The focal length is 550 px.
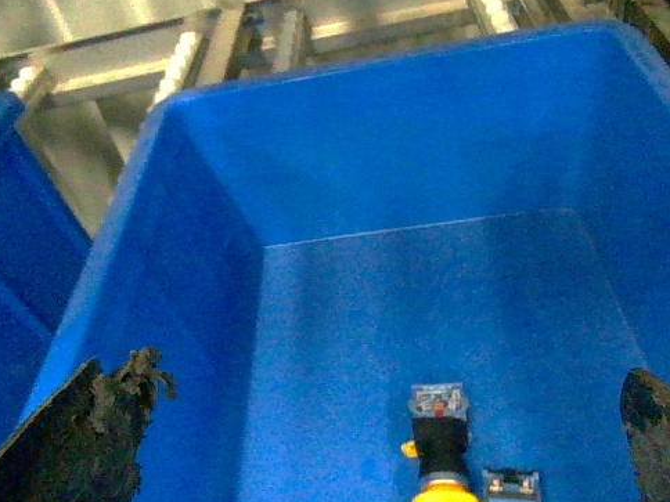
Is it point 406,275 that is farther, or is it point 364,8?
point 364,8

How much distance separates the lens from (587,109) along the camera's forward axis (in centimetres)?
42.2

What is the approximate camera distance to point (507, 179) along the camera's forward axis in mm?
469

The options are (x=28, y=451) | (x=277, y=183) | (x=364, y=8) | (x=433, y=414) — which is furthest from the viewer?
(x=364, y=8)

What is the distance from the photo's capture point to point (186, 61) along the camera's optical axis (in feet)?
2.632

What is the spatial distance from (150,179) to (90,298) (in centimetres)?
11.3

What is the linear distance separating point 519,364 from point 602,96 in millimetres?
206

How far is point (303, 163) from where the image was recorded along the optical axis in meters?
0.467

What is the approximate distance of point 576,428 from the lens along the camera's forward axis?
0.354 m

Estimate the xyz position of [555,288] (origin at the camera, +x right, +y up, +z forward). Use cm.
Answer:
(17.5, -3.0, 43.3)

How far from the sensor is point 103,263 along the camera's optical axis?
0.304 metres

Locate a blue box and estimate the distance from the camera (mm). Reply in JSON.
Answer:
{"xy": [353, 183], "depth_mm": 479}

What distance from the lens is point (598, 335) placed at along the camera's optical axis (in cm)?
39.9

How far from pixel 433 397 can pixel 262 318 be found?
0.171 metres

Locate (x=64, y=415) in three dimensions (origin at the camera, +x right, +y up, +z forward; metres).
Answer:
(-0.039, -0.024, 0.080)

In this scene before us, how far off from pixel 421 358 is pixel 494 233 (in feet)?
0.457

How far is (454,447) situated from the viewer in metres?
0.337

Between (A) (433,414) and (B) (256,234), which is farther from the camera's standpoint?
(B) (256,234)
